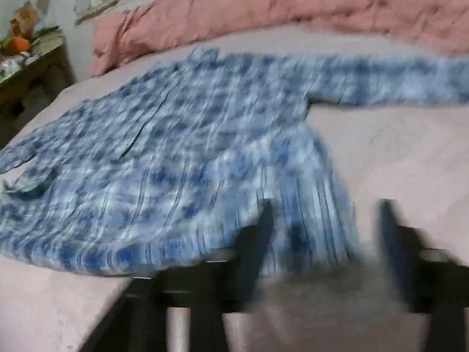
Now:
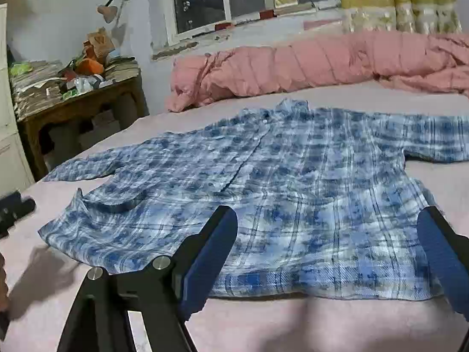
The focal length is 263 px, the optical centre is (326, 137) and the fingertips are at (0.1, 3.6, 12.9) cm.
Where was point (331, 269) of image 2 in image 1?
[196, 242]
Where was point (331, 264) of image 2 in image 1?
[195, 235]
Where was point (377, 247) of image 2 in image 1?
[246, 212]
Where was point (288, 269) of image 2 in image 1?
[156, 243]
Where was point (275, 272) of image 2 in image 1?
[145, 246]
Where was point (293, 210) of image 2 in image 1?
[180, 170]
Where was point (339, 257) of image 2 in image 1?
[204, 227]
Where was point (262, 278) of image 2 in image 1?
[135, 253]
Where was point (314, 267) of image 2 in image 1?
[179, 240]
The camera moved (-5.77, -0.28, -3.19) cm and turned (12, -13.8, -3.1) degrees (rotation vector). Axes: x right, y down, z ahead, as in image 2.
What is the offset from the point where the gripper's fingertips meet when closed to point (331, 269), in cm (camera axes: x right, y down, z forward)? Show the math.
Match in image 1: (196, 242)
Lens distortion: too large to triangulate
Depth: about 17.7 cm
Right of the camera: about 0.4 cm
Down from the camera: about 9.8 cm
From the fingertips = (right, down, depth) - fingertips = (0.4, 9.8, 17.7) - (0.1, 3.6, 12.9) = (0.3, 6.2, 4.8) cm
Between the fingers? no
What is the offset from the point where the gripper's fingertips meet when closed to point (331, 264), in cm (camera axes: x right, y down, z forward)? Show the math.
Match in image 1: (195, 235)
Lens distortion: too large to triangulate
Depth: about 18.4 cm
Right of the camera: about 0.3 cm
Down from the camera: about 9.7 cm
From the fingertips = (right, down, depth) - fingertips = (0.3, 9.7, 18.4) - (0.1, 3.6, 12.9) = (0.2, 6.1, 5.5) cm
Between the fingers? no
